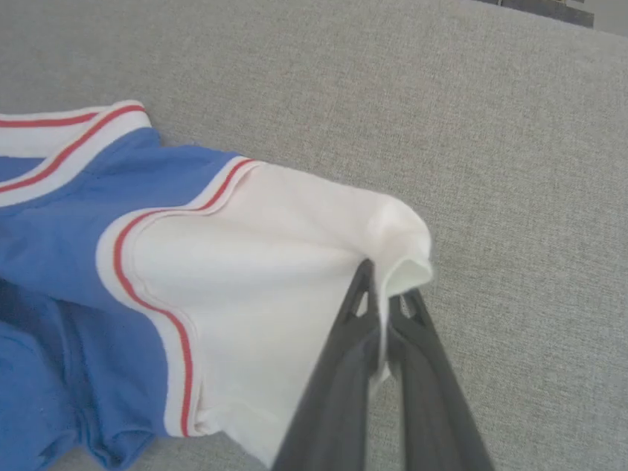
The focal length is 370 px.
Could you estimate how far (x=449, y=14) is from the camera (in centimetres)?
22.7

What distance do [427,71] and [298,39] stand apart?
8.2 centimetres

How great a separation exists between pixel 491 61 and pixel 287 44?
12.6 centimetres

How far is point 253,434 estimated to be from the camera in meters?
0.149

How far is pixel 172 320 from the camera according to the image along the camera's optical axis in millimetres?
156

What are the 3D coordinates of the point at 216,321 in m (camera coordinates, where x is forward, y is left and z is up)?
(0.150, 0.037, -0.033)

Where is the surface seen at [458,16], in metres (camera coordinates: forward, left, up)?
(0.225, -0.094, 0.143)

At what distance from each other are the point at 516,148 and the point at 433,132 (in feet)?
0.155

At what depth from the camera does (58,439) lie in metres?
0.160

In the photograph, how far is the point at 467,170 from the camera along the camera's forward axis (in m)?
0.190

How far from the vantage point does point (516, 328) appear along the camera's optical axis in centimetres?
16.7

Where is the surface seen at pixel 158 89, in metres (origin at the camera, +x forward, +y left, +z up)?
(0.228, 0.090, 0.086)

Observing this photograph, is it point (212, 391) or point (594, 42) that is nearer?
point (212, 391)

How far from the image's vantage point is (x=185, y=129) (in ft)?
0.713

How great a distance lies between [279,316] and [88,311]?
9.2 centimetres

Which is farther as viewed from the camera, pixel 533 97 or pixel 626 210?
pixel 533 97

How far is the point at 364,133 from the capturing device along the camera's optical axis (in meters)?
0.204

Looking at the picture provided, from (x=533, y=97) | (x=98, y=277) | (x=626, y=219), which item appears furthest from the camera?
(x=533, y=97)

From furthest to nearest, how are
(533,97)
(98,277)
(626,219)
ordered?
(533,97) → (626,219) → (98,277)

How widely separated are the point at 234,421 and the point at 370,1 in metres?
0.253

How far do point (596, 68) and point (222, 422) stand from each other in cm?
28.2

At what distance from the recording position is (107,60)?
0.240 metres

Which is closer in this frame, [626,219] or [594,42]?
[626,219]
